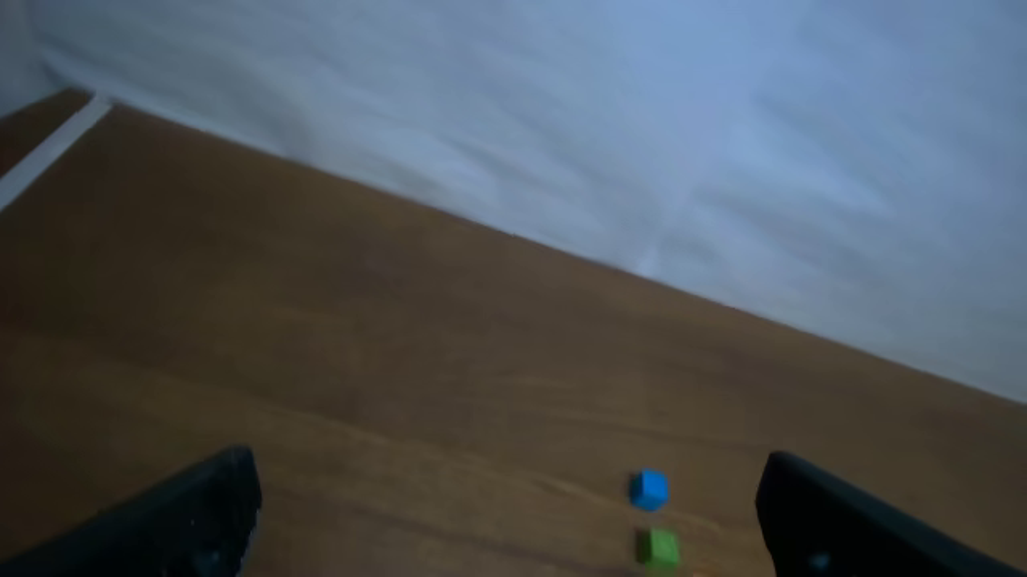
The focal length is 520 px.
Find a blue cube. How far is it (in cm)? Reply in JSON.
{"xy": [650, 494], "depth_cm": 50.4}
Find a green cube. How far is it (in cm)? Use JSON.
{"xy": [658, 542], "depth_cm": 46.4}
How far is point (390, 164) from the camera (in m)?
0.748
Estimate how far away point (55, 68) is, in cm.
69.7
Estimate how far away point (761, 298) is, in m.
0.828
